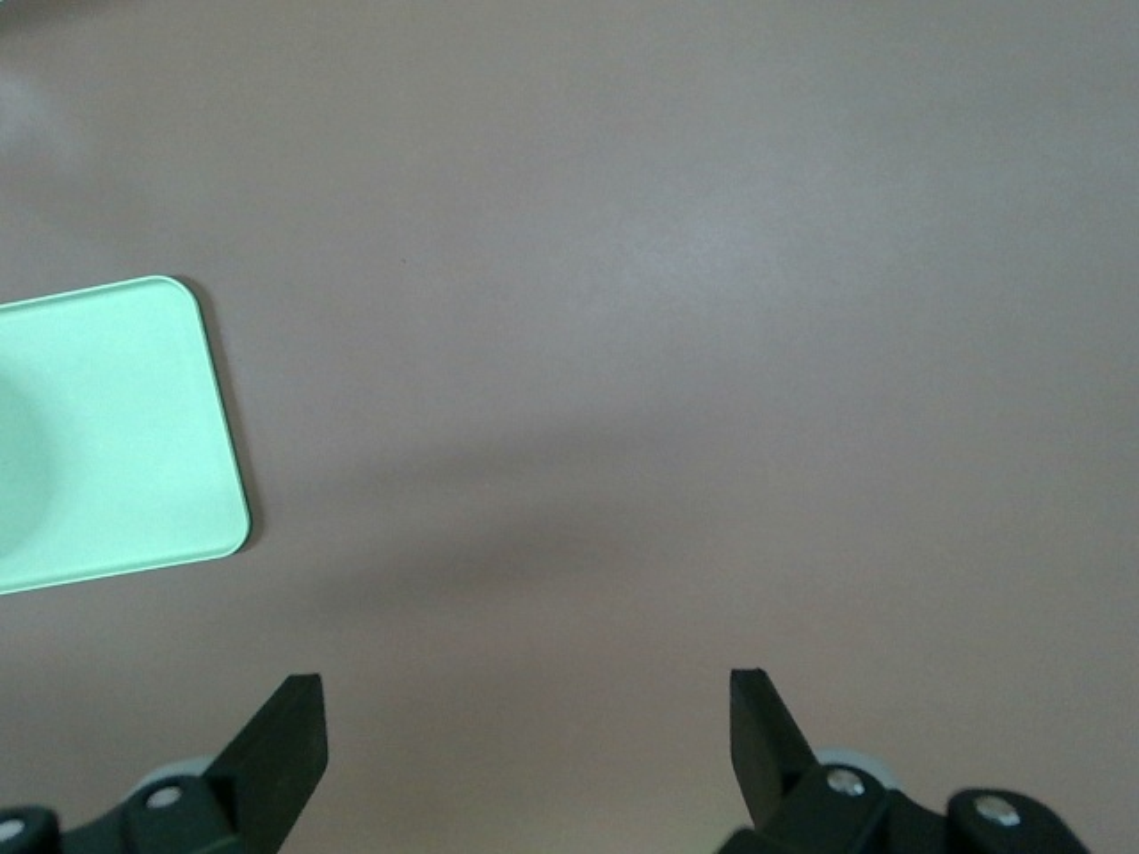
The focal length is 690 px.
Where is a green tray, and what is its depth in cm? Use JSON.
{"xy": [120, 481], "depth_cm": 64.7}
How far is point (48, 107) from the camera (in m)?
0.609
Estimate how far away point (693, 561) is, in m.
0.638
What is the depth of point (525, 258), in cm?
60.9
